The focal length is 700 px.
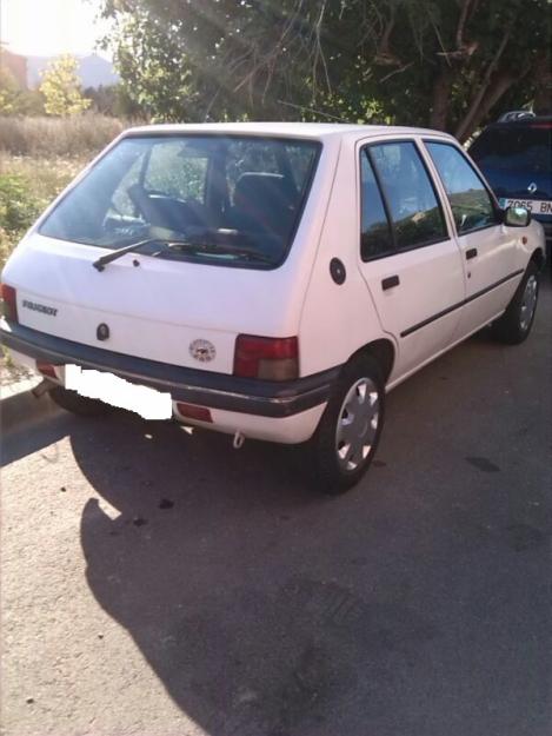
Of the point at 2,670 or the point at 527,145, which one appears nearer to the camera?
the point at 2,670

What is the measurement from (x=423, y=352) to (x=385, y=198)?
0.98m

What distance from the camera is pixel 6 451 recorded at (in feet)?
12.2

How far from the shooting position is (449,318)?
4.14 m

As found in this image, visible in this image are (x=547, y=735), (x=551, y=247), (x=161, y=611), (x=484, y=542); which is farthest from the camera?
(x=551, y=247)

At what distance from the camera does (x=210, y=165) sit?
345cm

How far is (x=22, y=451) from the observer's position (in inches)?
146

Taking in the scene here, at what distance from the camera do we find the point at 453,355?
218 inches

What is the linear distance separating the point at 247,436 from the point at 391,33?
25.0 feet

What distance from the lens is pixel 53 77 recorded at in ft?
100.0

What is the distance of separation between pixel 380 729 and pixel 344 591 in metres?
0.66

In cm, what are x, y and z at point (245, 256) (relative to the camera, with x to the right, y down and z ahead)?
(-13, -47, 292)

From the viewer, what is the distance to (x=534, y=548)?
306cm

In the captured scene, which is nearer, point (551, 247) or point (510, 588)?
point (510, 588)

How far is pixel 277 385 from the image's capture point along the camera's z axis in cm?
276

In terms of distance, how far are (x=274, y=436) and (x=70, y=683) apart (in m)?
1.16

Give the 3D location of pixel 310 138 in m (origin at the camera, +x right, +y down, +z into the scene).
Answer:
(0.15, -1.04, 3.16)

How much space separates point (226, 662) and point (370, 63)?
8.48m

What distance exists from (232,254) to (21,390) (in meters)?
1.80

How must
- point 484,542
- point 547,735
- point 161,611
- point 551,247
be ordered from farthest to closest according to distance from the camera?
1. point 551,247
2. point 484,542
3. point 161,611
4. point 547,735

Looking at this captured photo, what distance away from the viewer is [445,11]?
8.47 meters

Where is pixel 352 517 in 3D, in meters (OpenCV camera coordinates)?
(0.36, 0.70, 3.26)

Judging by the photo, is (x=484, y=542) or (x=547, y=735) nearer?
(x=547, y=735)
